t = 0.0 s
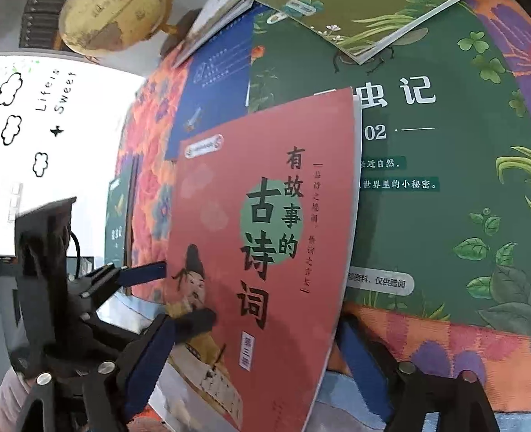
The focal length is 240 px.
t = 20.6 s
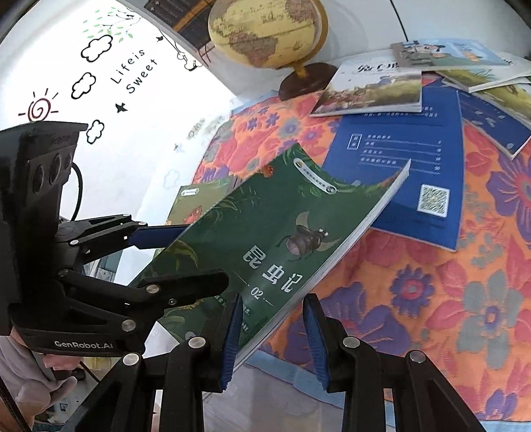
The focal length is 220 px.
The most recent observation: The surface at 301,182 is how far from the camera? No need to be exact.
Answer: ~8 inches
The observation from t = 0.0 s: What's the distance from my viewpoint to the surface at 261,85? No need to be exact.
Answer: ~6 inches
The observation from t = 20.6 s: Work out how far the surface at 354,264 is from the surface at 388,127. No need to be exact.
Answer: ~7 inches
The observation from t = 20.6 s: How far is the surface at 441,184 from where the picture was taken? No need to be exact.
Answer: ~7 inches
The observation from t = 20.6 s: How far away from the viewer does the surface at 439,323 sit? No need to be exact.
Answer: ~5 inches
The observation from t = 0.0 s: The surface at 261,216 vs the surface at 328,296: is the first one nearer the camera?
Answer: no
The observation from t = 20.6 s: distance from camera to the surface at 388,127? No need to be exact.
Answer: ~9 inches
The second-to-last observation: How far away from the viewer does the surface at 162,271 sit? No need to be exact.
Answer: ~8 inches
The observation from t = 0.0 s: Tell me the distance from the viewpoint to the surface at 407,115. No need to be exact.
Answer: ~4 inches
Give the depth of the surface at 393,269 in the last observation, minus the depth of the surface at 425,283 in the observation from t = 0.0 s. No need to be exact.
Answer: 3 inches
